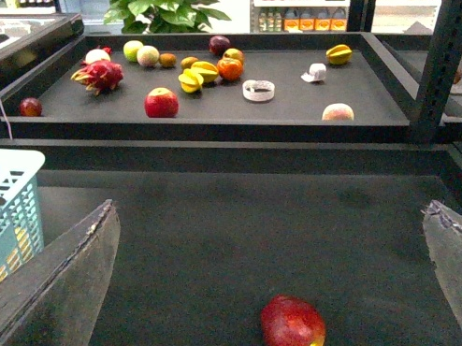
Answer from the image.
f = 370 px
For the jaws to reach the red fruit, they need to travel 6.9 centimetres to the right, 38.3 centimetres down and 20.6 centimetres forward.
